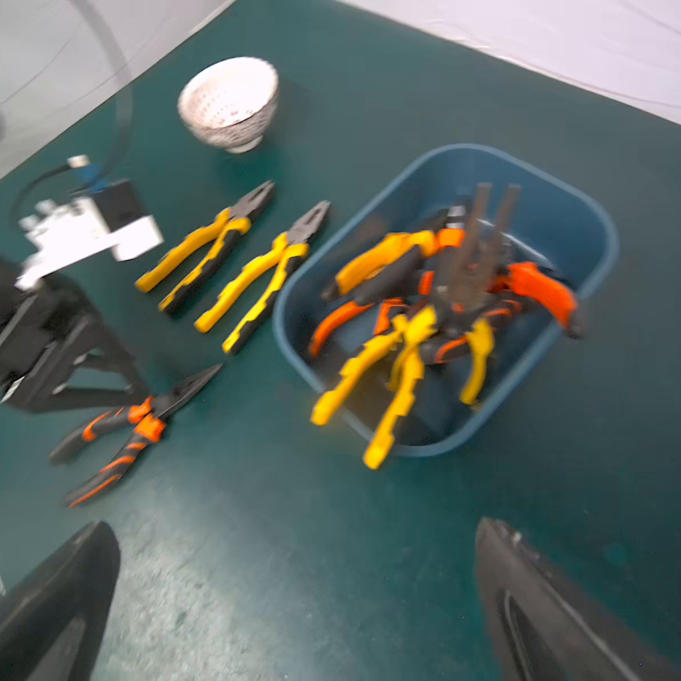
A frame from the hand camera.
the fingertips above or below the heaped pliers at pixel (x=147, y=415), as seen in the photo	below
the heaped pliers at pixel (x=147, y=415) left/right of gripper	left
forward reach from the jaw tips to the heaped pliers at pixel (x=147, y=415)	20.8 cm
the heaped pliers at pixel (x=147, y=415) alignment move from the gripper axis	12.5 cm to the left / 12.4 cm down
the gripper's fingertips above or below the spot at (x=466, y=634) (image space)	above
